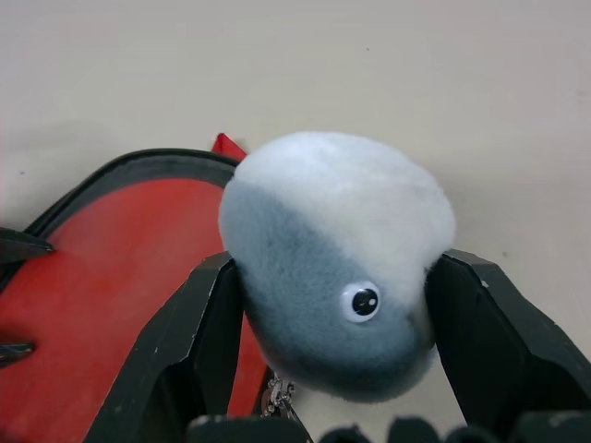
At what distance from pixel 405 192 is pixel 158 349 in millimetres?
61

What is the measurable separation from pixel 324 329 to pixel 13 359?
0.157m

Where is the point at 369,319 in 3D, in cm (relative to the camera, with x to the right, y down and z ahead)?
(1.7, 2.1, 7.7)

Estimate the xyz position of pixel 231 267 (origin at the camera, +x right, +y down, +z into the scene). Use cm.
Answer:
(-1.4, 1.1, 8.7)

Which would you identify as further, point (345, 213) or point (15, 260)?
point (15, 260)

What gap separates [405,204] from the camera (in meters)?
0.083

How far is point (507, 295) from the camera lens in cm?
6.9

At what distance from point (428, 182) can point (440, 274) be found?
0.023 m

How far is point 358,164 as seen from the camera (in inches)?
3.36

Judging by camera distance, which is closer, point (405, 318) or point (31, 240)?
point (405, 318)

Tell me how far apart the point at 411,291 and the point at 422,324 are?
1.0 centimetres

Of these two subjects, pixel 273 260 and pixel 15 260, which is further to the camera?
pixel 15 260

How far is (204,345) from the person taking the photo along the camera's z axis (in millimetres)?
65

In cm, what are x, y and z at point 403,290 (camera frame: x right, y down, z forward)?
(2.4, 1.5, 7.9)

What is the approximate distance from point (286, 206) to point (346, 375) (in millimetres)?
40

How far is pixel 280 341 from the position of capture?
0.273ft

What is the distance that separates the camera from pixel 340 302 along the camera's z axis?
0.252ft

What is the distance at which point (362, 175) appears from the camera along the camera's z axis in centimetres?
8.3

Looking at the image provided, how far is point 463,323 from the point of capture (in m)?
0.077

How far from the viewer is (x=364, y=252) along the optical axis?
7.7cm

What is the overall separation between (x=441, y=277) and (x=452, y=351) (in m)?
0.017
